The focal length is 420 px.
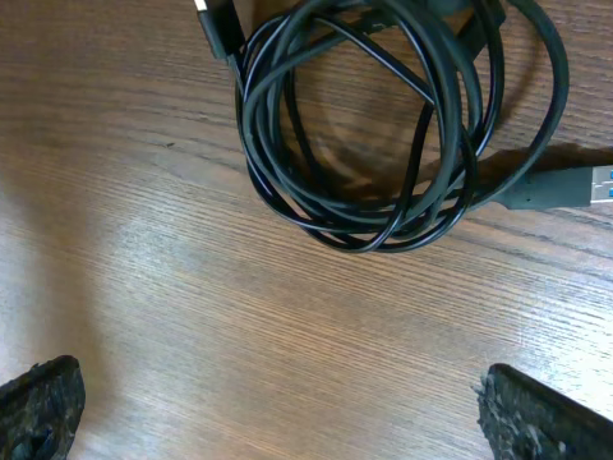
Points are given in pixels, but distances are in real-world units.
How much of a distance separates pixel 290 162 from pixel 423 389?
0.414 feet

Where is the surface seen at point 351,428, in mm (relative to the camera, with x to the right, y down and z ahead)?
(24, 108, 226)

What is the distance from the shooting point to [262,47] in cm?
13.8

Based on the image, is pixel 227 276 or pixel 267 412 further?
pixel 267 412

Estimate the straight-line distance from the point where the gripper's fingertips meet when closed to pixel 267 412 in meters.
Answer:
0.16

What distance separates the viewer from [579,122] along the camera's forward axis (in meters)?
0.14

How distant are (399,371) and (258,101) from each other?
0.14m

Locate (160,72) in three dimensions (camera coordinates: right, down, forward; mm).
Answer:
(-62, -66, 171)

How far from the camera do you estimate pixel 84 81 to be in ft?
0.60

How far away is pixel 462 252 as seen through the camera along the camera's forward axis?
0.551 feet

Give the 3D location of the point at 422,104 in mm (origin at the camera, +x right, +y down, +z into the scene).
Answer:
(41, -45, 149)

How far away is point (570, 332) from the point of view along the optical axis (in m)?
0.17

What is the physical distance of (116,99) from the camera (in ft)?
0.59

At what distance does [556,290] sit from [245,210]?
0.428 feet

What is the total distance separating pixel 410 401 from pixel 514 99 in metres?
0.15

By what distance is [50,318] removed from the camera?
0.861 ft

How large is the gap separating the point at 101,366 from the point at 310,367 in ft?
0.49

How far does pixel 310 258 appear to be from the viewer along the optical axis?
0.19 metres

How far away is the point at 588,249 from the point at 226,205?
144 millimetres

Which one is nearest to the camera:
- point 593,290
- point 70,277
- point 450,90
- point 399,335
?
point 450,90

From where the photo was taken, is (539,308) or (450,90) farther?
(539,308)

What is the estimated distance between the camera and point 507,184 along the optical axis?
137mm

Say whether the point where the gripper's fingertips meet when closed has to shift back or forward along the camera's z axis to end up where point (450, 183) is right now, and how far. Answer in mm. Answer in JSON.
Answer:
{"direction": "forward", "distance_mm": 44}

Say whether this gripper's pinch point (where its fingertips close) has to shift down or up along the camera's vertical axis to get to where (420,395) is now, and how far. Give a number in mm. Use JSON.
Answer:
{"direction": "down", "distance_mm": 46}

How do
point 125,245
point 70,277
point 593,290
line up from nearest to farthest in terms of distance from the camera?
point 593,290 < point 125,245 < point 70,277

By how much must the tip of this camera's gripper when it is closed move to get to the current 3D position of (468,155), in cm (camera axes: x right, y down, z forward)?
(5.5, -5.8, 3.7)
